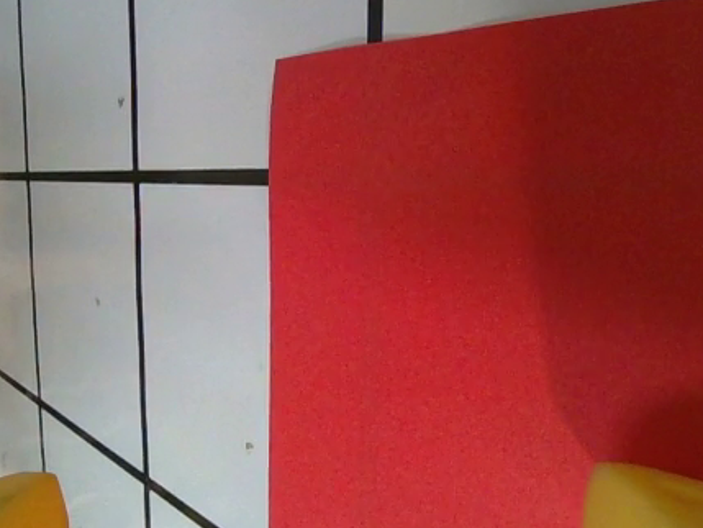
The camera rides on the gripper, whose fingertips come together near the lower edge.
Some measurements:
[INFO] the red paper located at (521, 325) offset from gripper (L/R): 3.3 cm to the right
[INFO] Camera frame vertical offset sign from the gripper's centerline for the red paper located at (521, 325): up
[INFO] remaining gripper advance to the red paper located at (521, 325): 2.2 cm
